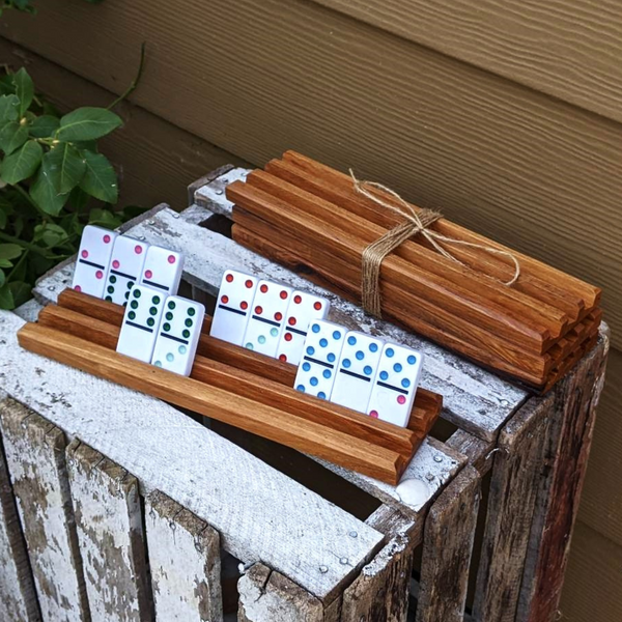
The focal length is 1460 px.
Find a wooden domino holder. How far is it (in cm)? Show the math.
Location: (234, 380)
Endpoints: (29, 324), (415, 449)
Span in pixels = sqrt((415 - 29)^2 + (449 - 324)^2) = 406 px
Actual span ≈ 25.8 cm
Depth = focal length * actual span / span in pixels = 1460 * 25.8 / 406 = 92.8 cm
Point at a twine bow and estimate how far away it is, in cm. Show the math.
Location: (401, 235)
Endpoints: (370, 244), (517, 260)
Span in pixels = sqrt((517 - 370)^2 + (260 - 244)^2) = 148 px
Actual span ≈ 10.0 cm
Depth = focal length * actual span / span in pixels = 1460 * 10.0 / 148 = 98.6 cm
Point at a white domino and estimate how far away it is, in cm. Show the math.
Location: (357, 370)
Endpoints: (348, 407), (365, 334)
Span in pixels = sqrt((365 - 348)^2 + (407 - 334)^2) = 75 px
Actual span ≈ 4.7 cm
Depth = focal length * actual span / span in pixels = 1460 * 4.7 / 75 = 91.5 cm
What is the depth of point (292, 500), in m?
0.882
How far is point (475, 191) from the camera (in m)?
1.082
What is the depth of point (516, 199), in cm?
105.9
